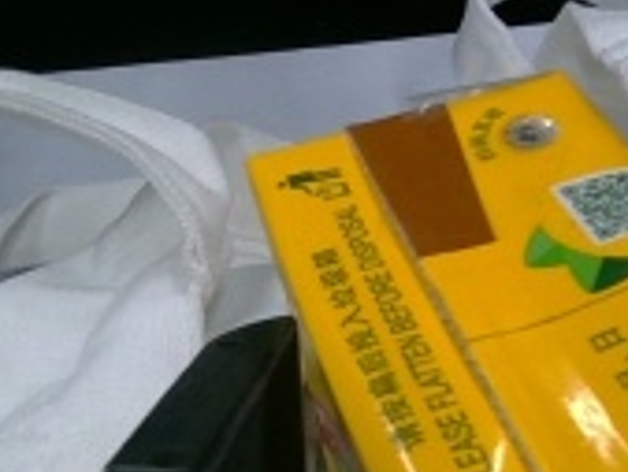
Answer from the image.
In the real scene, the yellow drink carton located at (566, 444) and point (358, 232) are separated by 3.1 cm, point to point.
From the viewpoint, point (72, 76) is farther than the yellow drink carton located at (566, 444) by approximately 27.5 cm.
The distance separating point (287, 247) and point (72, 76) is roughly 27.2 cm.
Along the camera's viewing axis, point (250, 83) is 30.8 cm out.
For point (287, 247) versus point (206, 83), the deeper object is point (206, 83).
From the camera, point (477, 102) is more distant than point (484, 280) by 2.1 cm.
From where the picture was taken, point (358, 232) is about 7.7 cm away.
